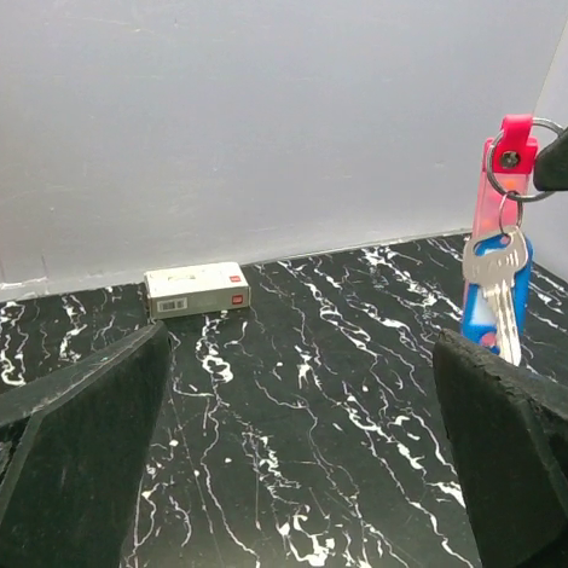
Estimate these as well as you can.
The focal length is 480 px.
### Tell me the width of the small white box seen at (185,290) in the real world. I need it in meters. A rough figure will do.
0.06

